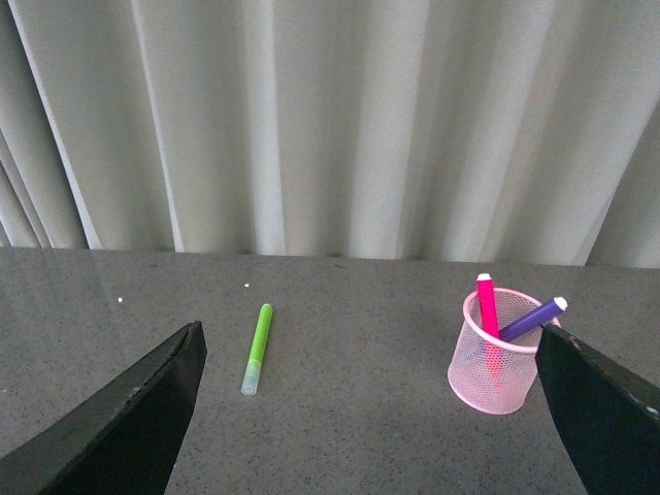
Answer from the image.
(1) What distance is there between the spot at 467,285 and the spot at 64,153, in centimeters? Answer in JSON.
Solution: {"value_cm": 59.8}
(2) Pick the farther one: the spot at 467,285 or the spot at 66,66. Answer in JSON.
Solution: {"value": "spot at 467,285"}
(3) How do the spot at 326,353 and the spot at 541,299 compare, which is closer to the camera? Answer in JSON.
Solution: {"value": "spot at 326,353"}
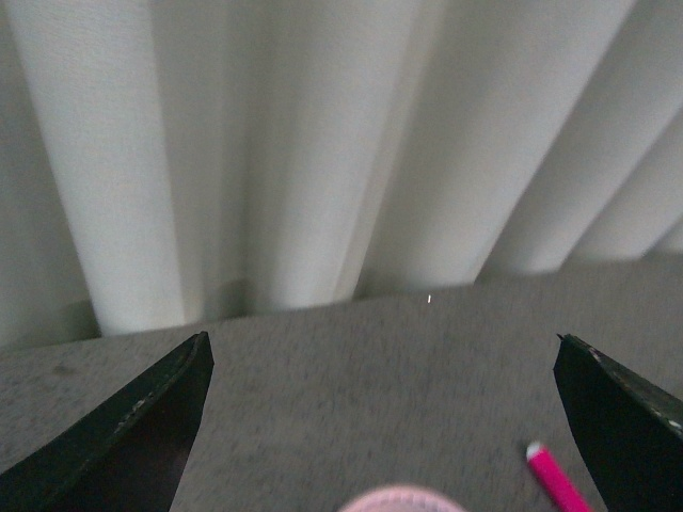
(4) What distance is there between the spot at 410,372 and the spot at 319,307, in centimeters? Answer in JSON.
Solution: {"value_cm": 10.7}
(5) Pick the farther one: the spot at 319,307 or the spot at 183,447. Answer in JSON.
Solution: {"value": "spot at 319,307"}
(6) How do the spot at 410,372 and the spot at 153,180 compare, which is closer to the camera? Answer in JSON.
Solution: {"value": "spot at 153,180"}
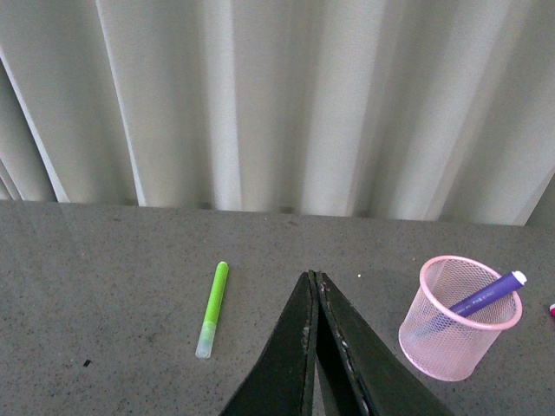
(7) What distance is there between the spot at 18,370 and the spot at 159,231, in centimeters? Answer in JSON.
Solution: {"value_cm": 24.6}
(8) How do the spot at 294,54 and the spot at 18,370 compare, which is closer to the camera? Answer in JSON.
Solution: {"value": "spot at 18,370"}
